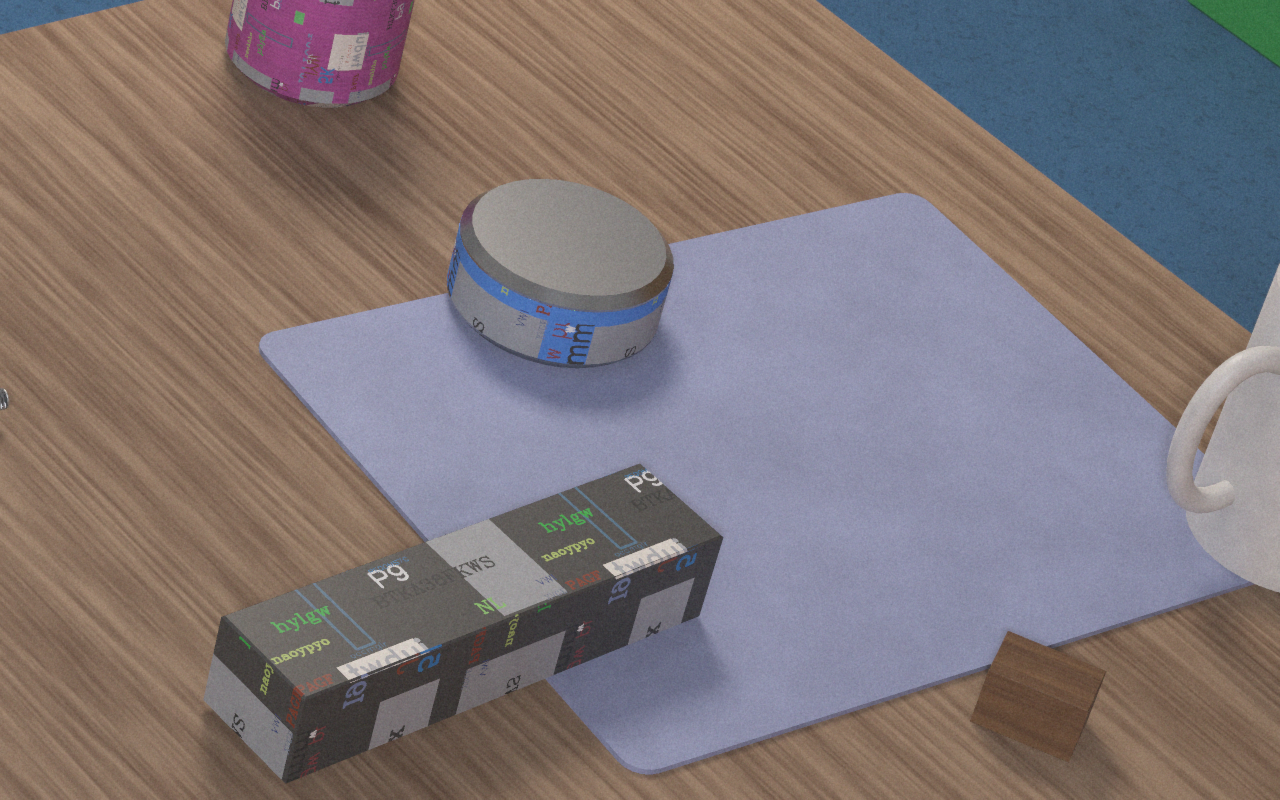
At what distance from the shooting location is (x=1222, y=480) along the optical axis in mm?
1520

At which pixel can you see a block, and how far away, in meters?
(1038, 696), 1.405 meters

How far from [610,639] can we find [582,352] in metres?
0.165

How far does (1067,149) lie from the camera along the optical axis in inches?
116.80

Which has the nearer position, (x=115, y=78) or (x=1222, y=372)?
(x=1222, y=372)

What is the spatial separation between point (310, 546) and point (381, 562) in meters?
0.070

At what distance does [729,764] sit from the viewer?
4.506 feet

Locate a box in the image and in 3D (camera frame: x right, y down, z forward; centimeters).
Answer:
(458, 621), at (-6.1, 7.4, 133.7)

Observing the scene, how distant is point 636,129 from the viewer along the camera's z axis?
168.8 centimetres

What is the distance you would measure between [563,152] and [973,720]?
0.357m

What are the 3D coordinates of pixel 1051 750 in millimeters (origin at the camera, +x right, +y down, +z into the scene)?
(146, 125, 1415)

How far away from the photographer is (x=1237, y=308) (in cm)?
284.3

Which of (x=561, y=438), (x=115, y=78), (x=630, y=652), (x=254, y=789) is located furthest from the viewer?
(x=115, y=78)

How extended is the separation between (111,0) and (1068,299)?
1.320 meters

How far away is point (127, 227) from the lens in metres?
1.547

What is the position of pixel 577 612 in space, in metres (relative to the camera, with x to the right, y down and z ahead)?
(-0.022, 0.073, 1.371)

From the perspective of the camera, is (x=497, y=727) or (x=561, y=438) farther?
(x=561, y=438)

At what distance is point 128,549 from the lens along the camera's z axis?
1.392 m

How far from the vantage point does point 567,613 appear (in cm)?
136.7
